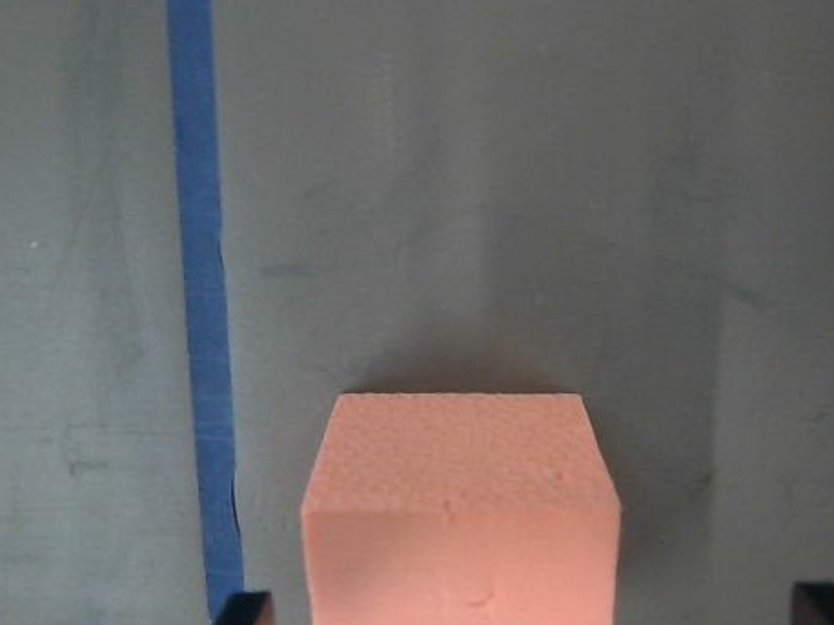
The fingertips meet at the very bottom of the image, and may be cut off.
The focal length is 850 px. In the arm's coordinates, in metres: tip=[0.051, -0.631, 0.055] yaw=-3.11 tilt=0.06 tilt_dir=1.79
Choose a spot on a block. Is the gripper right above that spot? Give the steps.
Block: at (463, 563)
Going straight down, the gripper lands at: (527, 606)
Gap right in the image ≈ -0.012 m
Gap up in the image ≈ 0.012 m
Image right, in the arm's axes = (cos(yaw), sin(yaw)) = (cos(-3.11), sin(-3.11)) = (-1.000, -0.032)
Image up, in the arm's axes = (-sin(yaw), cos(yaw)) = (0.032, -1.000)
Move = gap right · image right + gap up · image up = -0.012 · (-1.000, -0.032) + 0.012 · (0.032, -1.000) = (0.012, -0.012) m
Target = tip + move = (0.051, -0.631) + (0.012, -0.012) = (0.063, -0.643) m
Distance to move = √(0.012² + (-0.012)²) = 0.017 m
Lined up (within 0.02 m)? 0.017 < 0.02, so yes
